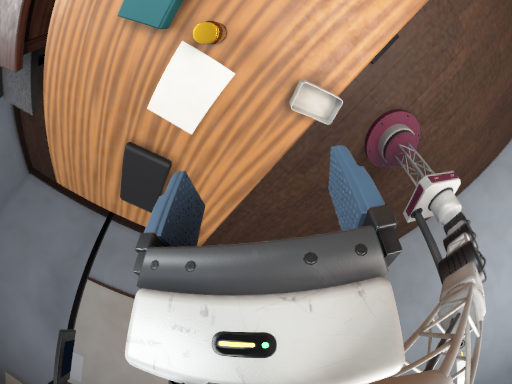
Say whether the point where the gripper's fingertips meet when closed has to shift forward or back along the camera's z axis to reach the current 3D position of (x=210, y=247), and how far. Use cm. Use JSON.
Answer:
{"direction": "back", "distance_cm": 6.0}

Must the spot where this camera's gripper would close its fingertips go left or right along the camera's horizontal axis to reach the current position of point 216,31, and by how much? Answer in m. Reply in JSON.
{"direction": "left", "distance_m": 0.075}

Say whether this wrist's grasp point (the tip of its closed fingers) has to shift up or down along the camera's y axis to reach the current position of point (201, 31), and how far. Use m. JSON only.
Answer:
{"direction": "up", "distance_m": 0.286}

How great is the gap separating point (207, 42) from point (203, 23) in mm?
40

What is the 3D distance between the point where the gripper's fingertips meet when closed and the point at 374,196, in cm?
7.5

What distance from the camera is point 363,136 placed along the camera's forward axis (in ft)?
4.311

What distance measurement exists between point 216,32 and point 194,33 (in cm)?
4.2

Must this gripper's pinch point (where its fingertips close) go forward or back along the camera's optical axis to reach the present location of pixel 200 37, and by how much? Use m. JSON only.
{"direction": "forward", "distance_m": 0.139}

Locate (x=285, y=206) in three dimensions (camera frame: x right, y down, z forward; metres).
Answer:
(0.293, 0.144, 1.914)

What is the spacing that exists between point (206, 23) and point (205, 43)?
0.135ft

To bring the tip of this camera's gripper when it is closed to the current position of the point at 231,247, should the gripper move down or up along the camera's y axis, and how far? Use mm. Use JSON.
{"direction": "down", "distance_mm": 29}

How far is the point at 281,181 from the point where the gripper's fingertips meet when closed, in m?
1.560

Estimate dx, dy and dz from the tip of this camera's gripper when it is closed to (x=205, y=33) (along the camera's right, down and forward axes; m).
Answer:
(-0.095, -0.282, 0.134)

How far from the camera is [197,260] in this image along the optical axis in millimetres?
67

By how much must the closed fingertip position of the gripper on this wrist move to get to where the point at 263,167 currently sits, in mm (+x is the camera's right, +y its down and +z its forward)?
(22, -71, 496)

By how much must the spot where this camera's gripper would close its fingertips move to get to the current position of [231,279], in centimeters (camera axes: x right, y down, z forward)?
(-1.1, 3.8, -7.1)

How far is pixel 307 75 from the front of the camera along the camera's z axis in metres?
0.411

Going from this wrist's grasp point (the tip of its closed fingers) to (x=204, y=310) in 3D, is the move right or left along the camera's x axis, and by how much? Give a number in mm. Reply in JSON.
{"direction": "left", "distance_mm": 19}

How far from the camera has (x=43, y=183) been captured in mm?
1556

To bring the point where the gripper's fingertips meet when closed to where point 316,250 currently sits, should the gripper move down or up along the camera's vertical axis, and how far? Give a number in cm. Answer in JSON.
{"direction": "down", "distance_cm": 2.8}
